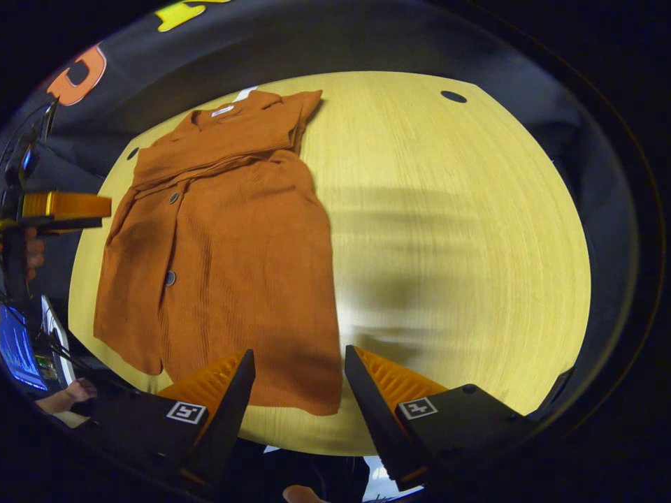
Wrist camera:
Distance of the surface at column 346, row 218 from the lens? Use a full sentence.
The surface at column 346, row 218 is at a depth of 0.237 m.
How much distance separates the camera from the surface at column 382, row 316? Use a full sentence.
The surface at column 382, row 316 appears at a camera distance of 0.198 m.
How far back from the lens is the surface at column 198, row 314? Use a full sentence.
From the viewpoint of this photo, the surface at column 198, row 314 is 0.210 m away.
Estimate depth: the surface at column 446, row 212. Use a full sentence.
The surface at column 446, row 212 sits 0.223 m from the camera.
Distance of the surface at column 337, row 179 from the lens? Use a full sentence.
Along the camera's viewing axis, the surface at column 337, row 179 is 0.256 m out.
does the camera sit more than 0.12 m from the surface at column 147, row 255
yep
